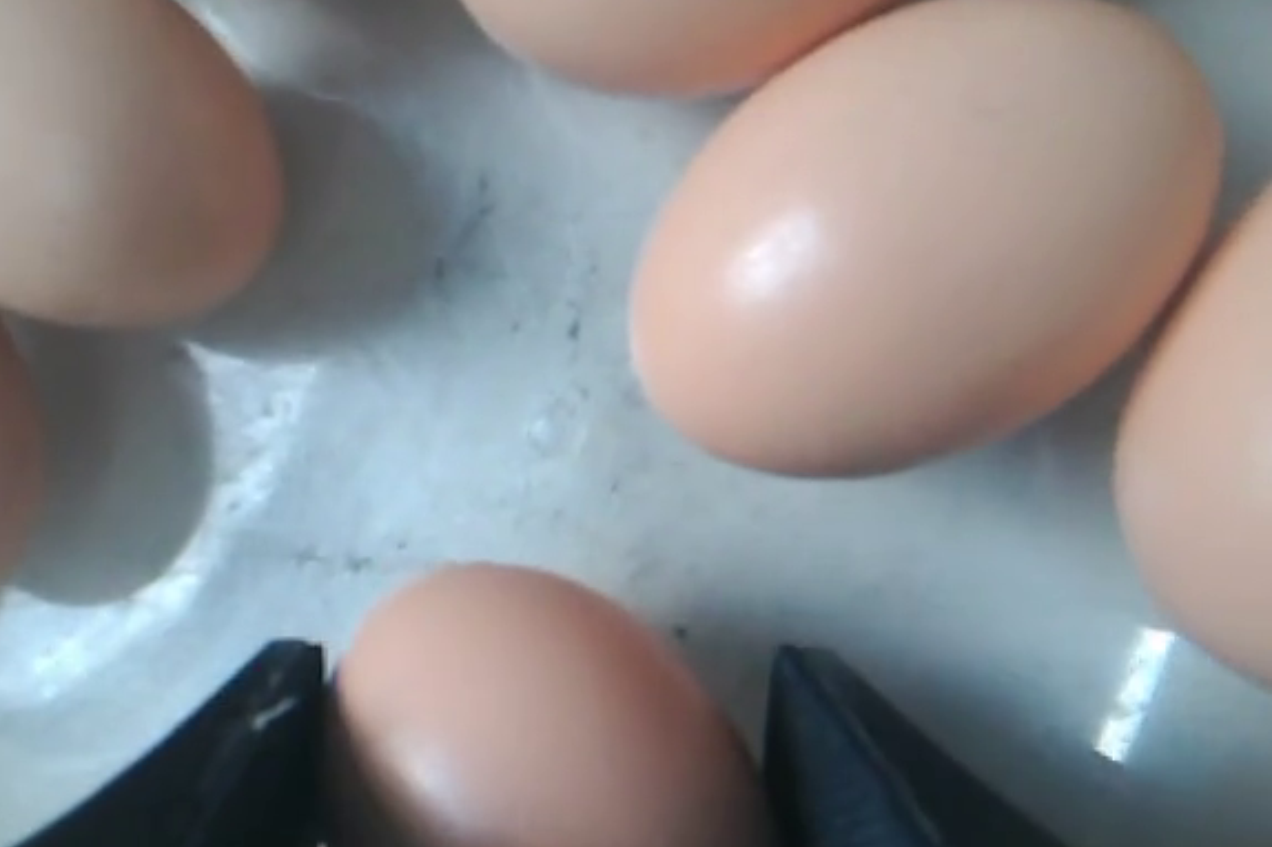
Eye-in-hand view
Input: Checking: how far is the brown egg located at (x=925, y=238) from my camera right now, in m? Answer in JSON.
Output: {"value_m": 0.092}
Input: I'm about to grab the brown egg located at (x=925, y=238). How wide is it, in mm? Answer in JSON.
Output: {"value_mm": 38}
